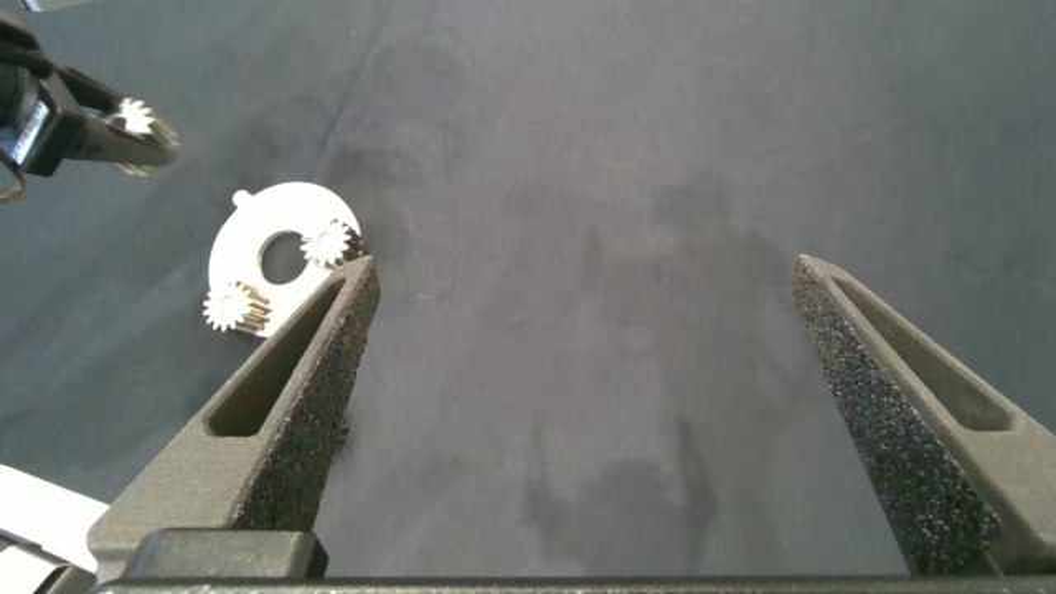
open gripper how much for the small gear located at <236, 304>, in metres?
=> Maybe 0.050 m.
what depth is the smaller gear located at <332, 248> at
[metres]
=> It's about 0.429 m away.
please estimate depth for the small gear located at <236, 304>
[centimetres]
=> Roughly 42.0 cm.
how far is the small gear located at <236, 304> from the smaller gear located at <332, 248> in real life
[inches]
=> Roughly 3.4 in.
